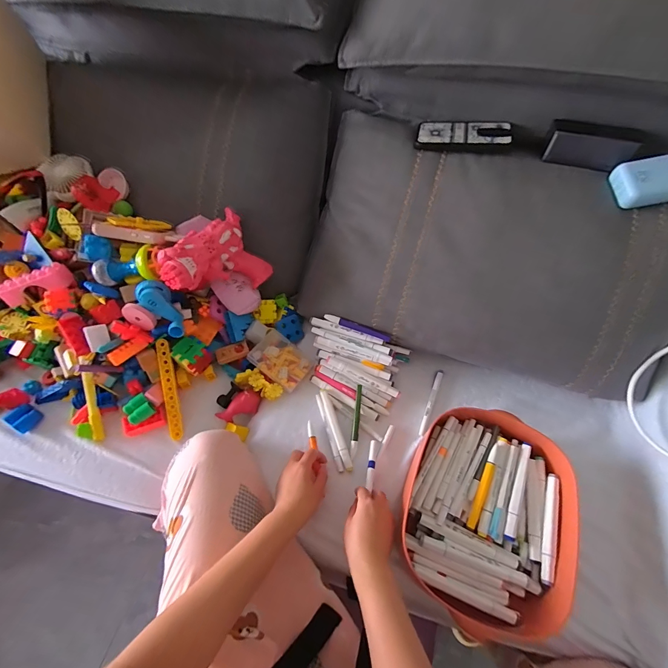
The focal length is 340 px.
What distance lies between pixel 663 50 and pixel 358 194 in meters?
0.443

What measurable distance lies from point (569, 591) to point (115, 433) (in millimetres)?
729

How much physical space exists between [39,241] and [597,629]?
1072mm

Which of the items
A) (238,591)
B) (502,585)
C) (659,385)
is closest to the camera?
(238,591)

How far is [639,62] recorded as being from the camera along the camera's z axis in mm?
477

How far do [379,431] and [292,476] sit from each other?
0.586 feet

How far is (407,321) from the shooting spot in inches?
23.73

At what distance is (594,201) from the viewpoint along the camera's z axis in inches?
21.35

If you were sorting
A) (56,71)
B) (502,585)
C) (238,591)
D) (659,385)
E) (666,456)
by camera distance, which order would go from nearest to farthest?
1. (238,591)
2. (502,585)
3. (666,456)
4. (659,385)
5. (56,71)

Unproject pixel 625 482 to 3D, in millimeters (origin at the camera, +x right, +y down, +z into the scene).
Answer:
(473, 242, 538)

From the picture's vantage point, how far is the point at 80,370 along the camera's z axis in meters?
0.568

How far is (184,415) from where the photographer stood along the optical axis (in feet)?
2.077

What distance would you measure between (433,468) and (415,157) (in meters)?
0.525

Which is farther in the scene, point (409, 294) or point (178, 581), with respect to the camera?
point (409, 294)

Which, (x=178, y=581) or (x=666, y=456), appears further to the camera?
(x=666, y=456)

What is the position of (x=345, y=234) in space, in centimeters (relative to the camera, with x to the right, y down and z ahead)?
(2.2, -18.0, 63.2)

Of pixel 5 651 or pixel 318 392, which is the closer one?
pixel 318 392

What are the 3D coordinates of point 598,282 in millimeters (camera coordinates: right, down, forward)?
(410, -78, 529)

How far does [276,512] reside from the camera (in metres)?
0.462

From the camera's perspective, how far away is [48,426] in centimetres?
60.4

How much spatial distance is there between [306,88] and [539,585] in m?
0.909

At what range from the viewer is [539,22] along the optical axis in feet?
1.585

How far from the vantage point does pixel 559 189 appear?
21.30 inches
